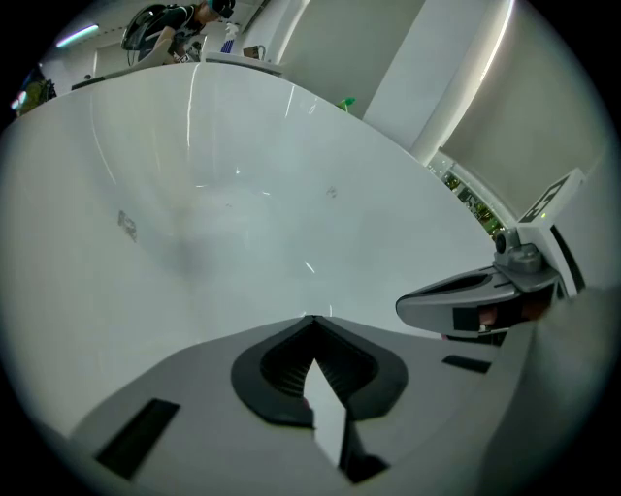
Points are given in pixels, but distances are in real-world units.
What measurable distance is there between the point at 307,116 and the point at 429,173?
1.599 ft

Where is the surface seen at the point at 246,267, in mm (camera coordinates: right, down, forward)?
(-188, 63, 406)

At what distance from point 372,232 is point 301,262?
0.789 feet

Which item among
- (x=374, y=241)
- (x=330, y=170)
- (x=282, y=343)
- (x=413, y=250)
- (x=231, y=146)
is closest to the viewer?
(x=282, y=343)

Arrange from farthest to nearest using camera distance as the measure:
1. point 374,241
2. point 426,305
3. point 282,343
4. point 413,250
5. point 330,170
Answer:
point 330,170, point 374,241, point 413,250, point 426,305, point 282,343

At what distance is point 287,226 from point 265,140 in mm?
405

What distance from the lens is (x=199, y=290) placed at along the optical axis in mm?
315

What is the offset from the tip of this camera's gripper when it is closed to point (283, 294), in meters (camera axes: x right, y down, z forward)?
(-0.085, 0.083, 0.285)

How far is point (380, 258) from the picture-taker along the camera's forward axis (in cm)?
33.8

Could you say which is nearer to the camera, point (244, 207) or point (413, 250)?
point (413, 250)

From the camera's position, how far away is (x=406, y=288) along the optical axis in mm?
296

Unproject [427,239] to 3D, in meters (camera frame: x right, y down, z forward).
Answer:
(0.239, -0.014, 0.255)

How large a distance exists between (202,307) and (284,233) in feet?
1.147

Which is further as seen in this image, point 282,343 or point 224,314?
point 224,314

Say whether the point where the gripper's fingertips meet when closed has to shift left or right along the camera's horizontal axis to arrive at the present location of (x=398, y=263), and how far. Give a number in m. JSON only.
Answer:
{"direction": "right", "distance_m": 0.193}

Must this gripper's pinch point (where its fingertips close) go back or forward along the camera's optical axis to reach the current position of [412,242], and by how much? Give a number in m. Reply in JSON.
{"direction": "forward", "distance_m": 0.170}

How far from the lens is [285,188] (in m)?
0.583

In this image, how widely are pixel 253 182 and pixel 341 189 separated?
435 millimetres

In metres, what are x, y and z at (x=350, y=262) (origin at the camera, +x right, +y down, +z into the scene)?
(0.110, 0.044, 0.396)

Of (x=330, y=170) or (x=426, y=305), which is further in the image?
(x=330, y=170)

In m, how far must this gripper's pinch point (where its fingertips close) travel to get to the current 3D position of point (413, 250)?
0.278

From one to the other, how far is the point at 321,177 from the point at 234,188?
40.4cm

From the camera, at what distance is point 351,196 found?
38.3 centimetres

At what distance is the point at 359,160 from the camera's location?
13.64 inches

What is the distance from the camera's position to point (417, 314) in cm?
10.8

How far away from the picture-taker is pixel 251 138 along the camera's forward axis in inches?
20.88

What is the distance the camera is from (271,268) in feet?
1.414
